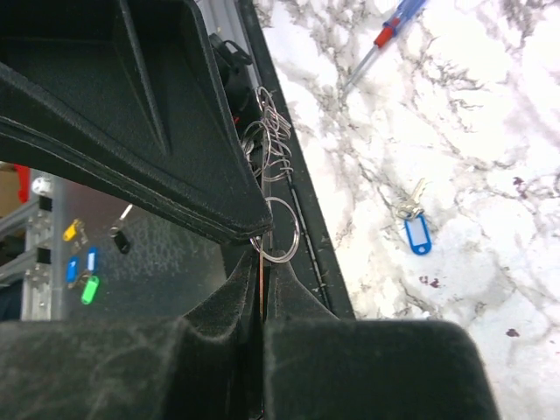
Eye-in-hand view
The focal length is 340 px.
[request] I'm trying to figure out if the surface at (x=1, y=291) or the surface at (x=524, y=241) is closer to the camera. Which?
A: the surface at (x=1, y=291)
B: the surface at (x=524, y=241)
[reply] B
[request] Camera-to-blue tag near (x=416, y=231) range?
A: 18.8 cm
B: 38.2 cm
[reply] B
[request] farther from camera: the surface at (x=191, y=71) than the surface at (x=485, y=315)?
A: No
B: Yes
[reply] A
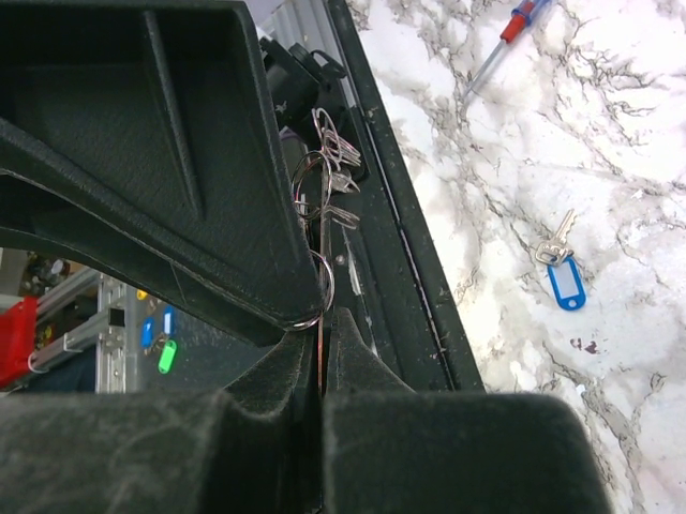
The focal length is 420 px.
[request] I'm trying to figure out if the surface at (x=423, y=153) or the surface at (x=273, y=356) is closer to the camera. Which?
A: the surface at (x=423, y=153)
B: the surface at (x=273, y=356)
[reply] B
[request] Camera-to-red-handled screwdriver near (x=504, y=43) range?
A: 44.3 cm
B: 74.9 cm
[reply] A
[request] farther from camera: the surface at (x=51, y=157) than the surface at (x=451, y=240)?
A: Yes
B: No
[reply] B
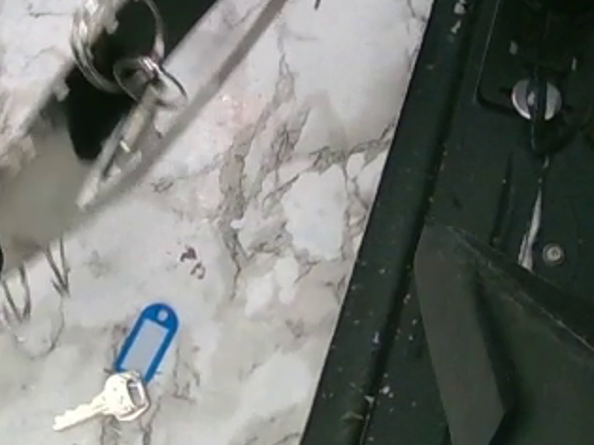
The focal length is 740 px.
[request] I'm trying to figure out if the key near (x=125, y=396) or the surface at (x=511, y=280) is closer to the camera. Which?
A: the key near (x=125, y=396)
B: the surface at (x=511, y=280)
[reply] B
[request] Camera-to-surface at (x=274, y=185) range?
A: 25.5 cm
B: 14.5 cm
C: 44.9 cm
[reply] C
